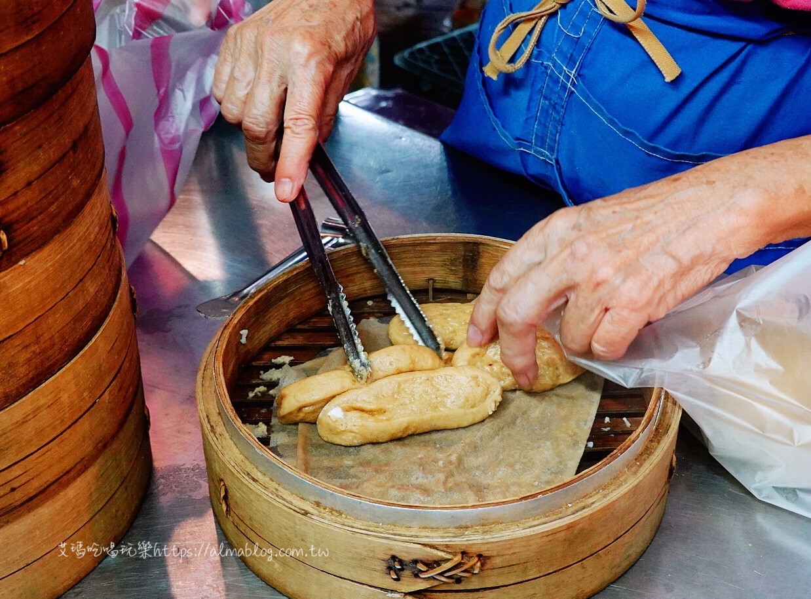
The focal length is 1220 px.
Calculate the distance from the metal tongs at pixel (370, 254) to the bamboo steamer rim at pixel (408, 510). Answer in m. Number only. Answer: 0.242
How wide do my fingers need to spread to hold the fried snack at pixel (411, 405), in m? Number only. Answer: 0.040
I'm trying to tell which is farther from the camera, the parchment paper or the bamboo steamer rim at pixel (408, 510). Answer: parchment paper
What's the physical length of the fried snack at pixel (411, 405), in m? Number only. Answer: 0.125
